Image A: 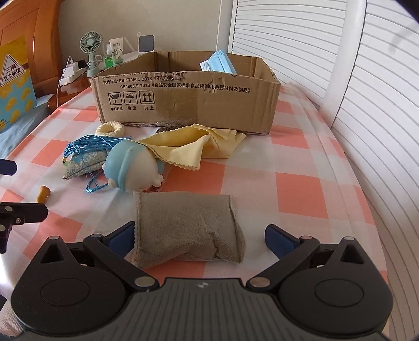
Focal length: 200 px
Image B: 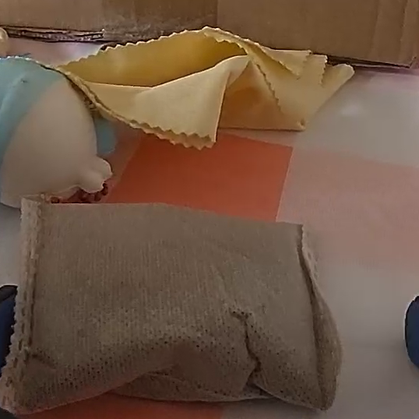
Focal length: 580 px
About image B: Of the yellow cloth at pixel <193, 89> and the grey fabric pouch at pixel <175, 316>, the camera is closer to the grey fabric pouch.
